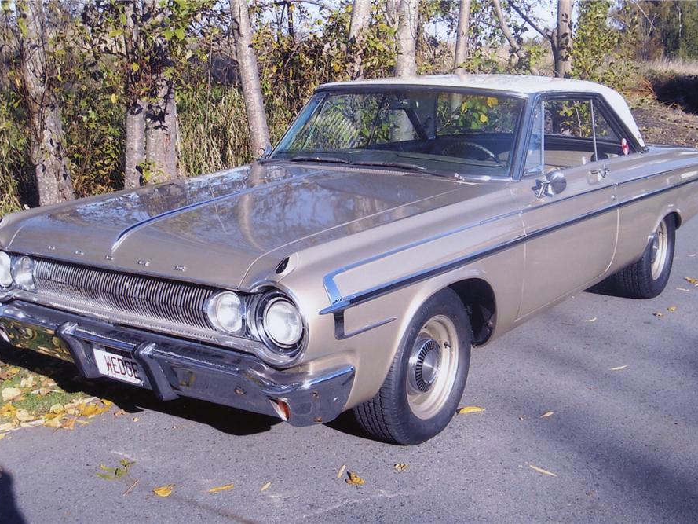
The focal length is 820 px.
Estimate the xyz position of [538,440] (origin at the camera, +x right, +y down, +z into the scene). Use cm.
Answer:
(90, 85, 389)

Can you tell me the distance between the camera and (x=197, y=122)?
8065 millimetres

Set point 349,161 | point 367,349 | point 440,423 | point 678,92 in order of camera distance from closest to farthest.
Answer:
point 367,349
point 440,423
point 349,161
point 678,92

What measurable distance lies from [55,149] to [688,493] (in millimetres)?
5523

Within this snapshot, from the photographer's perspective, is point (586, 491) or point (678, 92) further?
point (678, 92)

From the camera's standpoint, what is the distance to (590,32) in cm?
1054

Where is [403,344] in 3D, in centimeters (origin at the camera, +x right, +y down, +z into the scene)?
(23, 35, 347)

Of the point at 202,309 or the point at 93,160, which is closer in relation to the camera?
the point at 202,309

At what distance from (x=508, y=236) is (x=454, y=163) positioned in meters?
0.64

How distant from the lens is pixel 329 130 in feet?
16.7

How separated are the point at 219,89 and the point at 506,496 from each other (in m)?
6.02

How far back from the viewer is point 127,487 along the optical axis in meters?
3.46

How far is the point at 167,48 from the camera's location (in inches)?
266

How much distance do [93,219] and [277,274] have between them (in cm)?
125

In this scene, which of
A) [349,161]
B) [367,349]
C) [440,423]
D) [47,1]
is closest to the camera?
[367,349]

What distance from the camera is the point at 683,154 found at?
625 cm

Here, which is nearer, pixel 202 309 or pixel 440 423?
pixel 202 309

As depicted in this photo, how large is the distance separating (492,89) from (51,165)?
4000 mm

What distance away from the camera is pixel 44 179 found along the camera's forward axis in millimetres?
6879

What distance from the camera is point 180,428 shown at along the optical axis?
4.03 m

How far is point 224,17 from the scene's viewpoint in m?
7.97

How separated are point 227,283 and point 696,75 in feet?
68.6

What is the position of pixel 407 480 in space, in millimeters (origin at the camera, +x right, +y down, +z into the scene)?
(250, 938, 3513)
